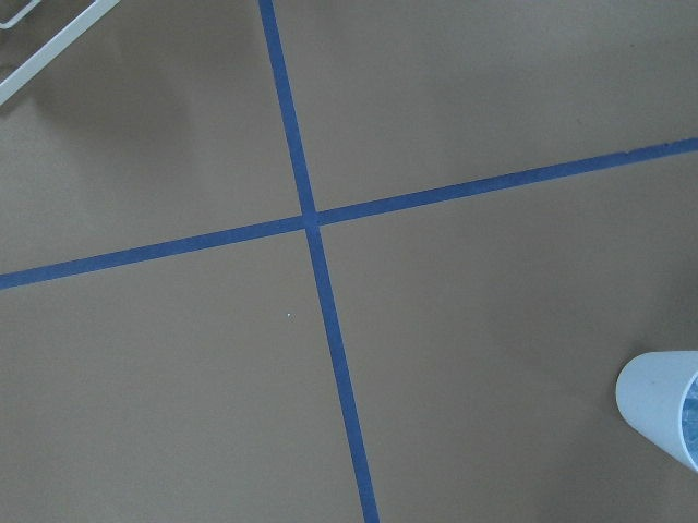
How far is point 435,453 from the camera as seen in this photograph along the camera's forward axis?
35.3cm

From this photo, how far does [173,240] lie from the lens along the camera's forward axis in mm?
360

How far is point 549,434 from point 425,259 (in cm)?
14.9

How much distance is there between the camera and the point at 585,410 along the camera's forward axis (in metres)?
0.357

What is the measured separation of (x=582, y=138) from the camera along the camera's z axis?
0.369m

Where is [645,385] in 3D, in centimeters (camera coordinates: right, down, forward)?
(18.4, 7.5, 31.5)

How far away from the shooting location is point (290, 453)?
352 mm

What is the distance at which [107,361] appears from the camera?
353 millimetres

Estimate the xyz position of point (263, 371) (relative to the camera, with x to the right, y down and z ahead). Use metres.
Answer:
(-0.060, 0.075, 0.355)

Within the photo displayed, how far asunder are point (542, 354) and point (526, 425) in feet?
0.167

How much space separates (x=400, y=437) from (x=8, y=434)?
0.272 m

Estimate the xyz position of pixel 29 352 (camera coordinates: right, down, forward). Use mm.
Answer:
(-223, 62, 353)

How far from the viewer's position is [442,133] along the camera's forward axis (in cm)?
36.7

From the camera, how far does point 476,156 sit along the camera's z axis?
0.367 metres

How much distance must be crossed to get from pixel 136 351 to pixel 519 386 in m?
0.269

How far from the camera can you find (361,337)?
357mm

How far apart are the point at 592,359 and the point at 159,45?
384mm

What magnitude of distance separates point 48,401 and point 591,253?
15.60 inches
